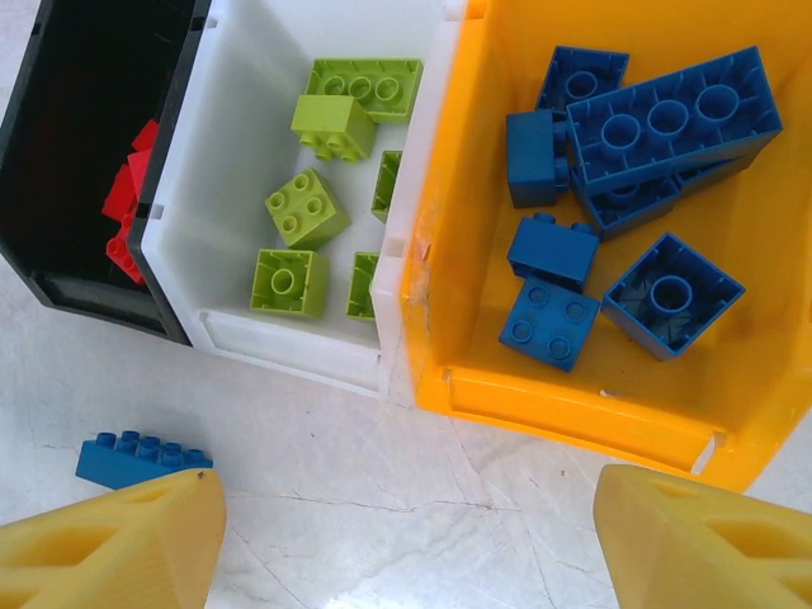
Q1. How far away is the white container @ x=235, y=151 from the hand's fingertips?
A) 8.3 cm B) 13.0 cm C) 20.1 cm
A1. C)

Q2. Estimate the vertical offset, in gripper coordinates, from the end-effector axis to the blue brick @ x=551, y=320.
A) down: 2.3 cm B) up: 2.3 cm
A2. A)

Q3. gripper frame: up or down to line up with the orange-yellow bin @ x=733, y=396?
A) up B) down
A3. B)

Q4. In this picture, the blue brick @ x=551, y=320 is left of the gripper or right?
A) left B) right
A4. B)

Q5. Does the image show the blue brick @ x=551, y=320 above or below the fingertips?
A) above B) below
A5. A)

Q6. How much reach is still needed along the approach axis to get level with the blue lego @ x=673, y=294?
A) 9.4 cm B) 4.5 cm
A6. A)

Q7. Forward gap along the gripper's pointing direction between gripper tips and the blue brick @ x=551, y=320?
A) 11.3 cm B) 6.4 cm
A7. A)

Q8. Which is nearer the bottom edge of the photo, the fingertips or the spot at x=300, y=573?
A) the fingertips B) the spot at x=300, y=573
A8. B)

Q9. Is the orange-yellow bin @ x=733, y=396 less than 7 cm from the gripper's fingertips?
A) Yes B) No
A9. B)

